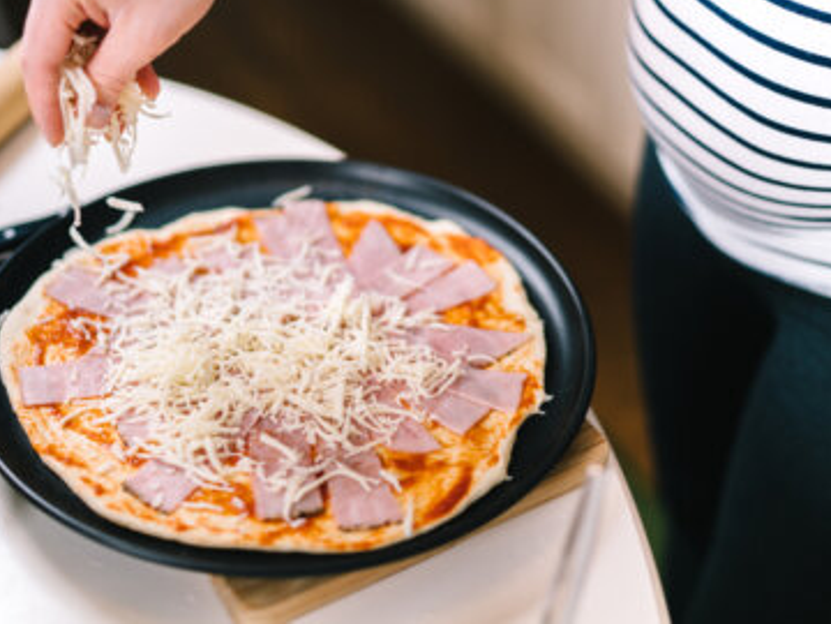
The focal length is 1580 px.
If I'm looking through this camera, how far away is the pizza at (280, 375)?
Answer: 31.9 in
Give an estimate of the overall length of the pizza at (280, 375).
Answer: 11.0 in
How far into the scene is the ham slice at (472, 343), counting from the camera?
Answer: 33.5 in
